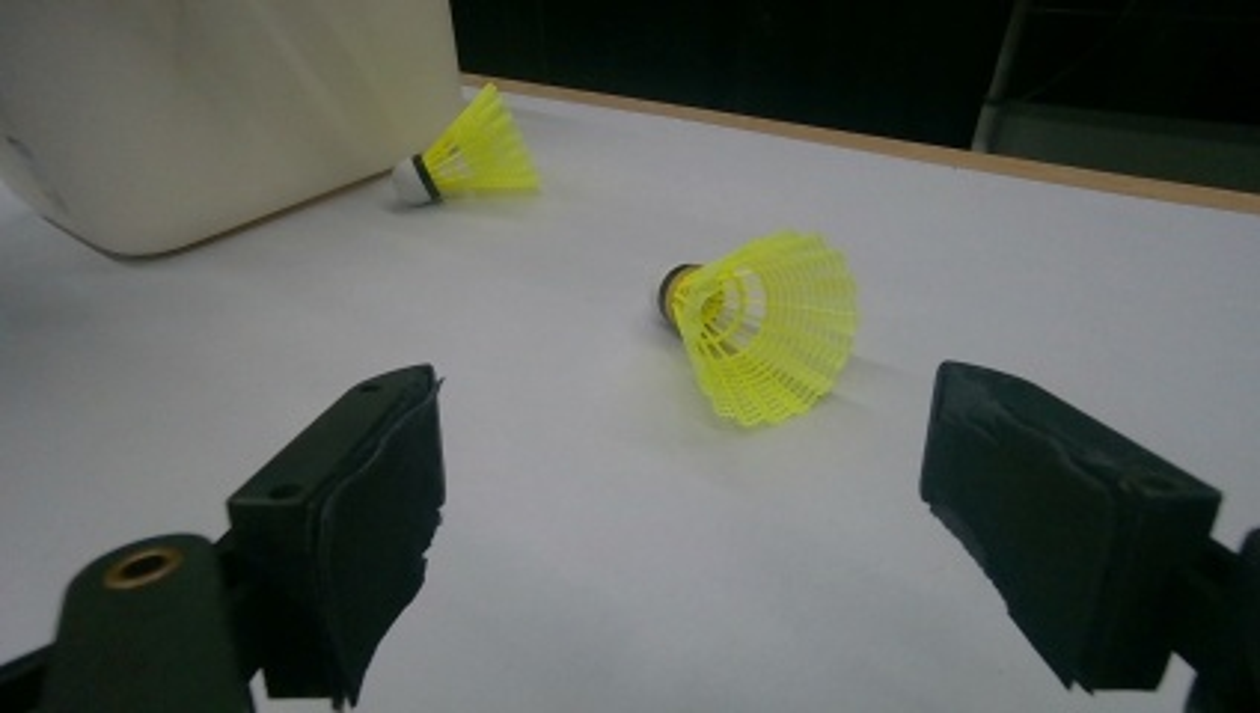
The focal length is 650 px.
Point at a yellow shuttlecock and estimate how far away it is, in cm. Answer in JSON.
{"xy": [759, 307], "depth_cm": 25.5}
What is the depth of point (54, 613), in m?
0.167
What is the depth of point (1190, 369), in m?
0.237
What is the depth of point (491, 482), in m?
0.200
